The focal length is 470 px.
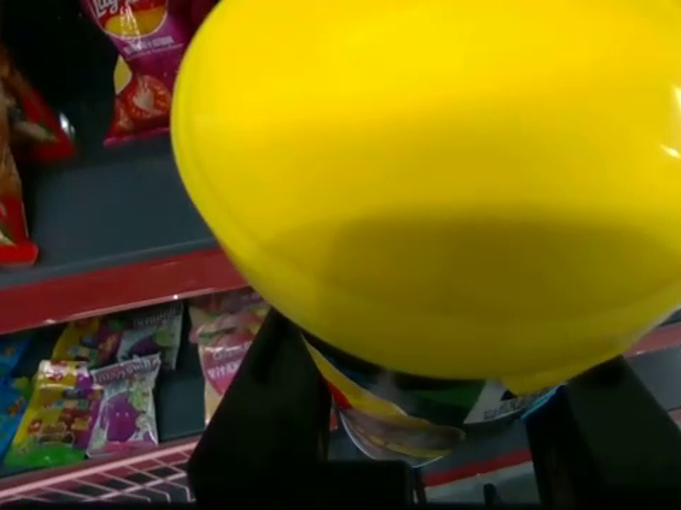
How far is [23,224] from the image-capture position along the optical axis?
43.5cm

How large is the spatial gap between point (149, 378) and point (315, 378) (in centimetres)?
75.3

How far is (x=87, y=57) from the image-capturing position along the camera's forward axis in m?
0.580

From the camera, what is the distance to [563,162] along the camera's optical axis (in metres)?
0.049

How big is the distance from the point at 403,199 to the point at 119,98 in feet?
1.736

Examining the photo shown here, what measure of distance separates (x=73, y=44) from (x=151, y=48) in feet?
0.557

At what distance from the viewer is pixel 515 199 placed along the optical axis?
49 mm

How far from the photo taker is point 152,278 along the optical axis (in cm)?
40.4

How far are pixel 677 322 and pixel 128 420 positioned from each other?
90.3cm

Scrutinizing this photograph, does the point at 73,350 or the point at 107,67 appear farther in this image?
the point at 73,350

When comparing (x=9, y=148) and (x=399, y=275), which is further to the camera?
(x=9, y=148)

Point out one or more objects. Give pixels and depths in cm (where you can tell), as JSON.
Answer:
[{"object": "can", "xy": [406, 414]}, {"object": "glossy yellow plastic lid", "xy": [468, 184], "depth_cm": 5.0}]

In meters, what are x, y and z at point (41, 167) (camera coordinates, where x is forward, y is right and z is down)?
(0.510, -0.309, -0.091)

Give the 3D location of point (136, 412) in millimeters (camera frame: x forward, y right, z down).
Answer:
(729, -309, 243)

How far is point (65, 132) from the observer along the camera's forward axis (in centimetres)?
52.2

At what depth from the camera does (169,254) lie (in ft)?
1.318

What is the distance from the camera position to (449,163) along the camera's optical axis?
51 millimetres

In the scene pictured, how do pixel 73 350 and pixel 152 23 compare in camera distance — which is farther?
pixel 73 350
